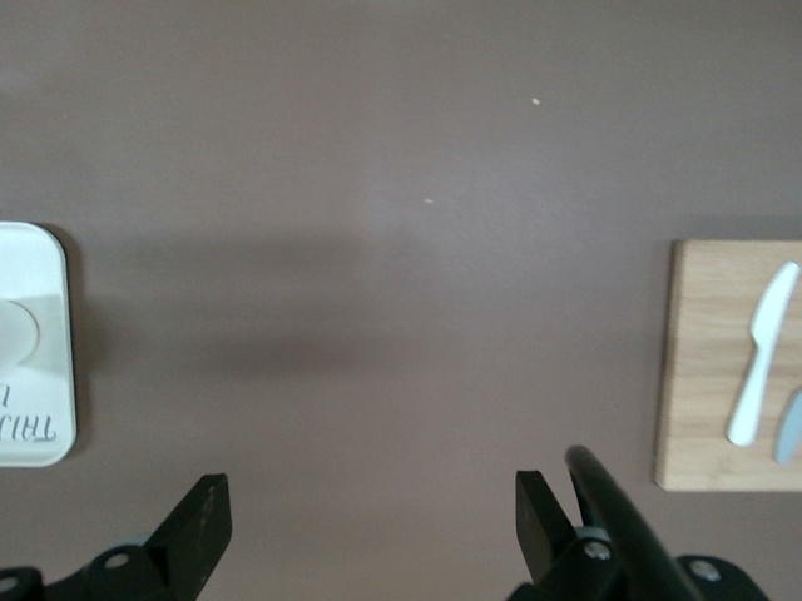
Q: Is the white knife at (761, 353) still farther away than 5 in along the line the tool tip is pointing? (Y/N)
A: Y
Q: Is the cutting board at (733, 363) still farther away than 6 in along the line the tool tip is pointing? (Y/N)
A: Y
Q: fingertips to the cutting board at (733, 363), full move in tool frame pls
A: Using the gripper's own axes, the move from the fingertips to the cutting board at (733, 363) is 0.317 m right, 0.029 m down and 0.274 m forward.
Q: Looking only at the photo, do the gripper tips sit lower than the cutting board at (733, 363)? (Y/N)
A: Y.
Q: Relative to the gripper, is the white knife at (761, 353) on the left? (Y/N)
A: N
